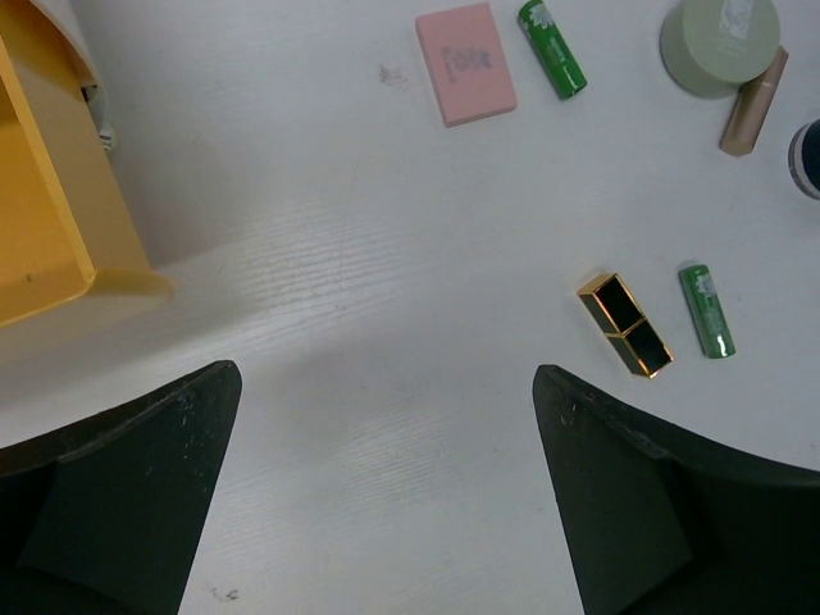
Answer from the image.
- In a horizontally flipped print of this photo, which half, left or right, should you tell a friend to check for the green tube?
Options: left | right
- left
- Would it be wrong to say the gripper is to the right of the pink square in the wrist camera image?
Options: yes | no
- yes
